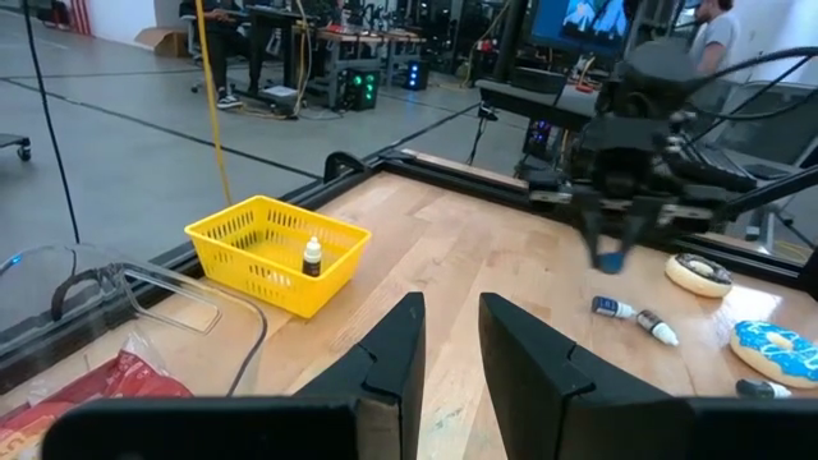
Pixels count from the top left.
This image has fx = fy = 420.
Reading the photo left to right like a line of English text, do you come to the red popcorn packet at pixel 132,377 before or after the photo's centre?
before

Which side edge, left or right, would the yellow basket at pixel 251,238 leave the frame through if it took the shortest horizontal path out?
left

Which side should I shove the red popcorn packet at pixel 132,377 from, right or left, so it slides out of the frame across the more distant side edge?
left

